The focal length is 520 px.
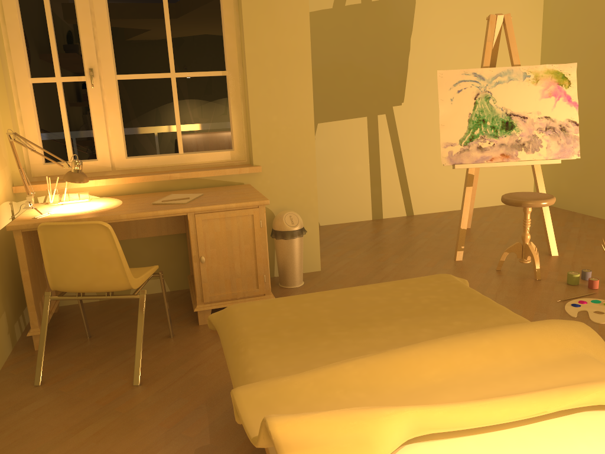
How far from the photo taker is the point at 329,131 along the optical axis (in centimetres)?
524

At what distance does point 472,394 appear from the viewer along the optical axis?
1515 mm

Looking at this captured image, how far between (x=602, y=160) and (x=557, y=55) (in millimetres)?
1236

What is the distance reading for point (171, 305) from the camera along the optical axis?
3456 millimetres

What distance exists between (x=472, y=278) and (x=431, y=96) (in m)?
2.48

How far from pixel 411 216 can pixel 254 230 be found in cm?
293

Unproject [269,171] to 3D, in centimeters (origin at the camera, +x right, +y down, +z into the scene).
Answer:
(-24, -39, 373)

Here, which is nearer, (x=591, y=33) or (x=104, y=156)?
(x=104, y=156)

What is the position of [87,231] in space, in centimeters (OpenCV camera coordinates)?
(-99, 2, 242)

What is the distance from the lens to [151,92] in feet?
11.7

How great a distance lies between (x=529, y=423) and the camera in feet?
4.69

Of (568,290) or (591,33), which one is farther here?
(591,33)

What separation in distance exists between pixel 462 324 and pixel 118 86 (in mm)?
2717

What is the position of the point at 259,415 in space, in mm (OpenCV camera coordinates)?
(-121, 526, 1464)

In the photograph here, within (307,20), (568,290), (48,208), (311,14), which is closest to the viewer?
(48,208)

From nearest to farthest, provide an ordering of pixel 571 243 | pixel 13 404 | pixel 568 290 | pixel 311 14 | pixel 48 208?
pixel 13 404 → pixel 48 208 → pixel 568 290 → pixel 571 243 → pixel 311 14

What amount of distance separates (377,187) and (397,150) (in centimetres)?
43

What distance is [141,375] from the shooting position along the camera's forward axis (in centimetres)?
257

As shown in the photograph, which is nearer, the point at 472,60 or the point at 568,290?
the point at 568,290

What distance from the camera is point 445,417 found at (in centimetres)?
133

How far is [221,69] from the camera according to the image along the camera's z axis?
144 inches

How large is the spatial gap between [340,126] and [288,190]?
5.57ft

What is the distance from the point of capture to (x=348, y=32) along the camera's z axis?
16.6ft
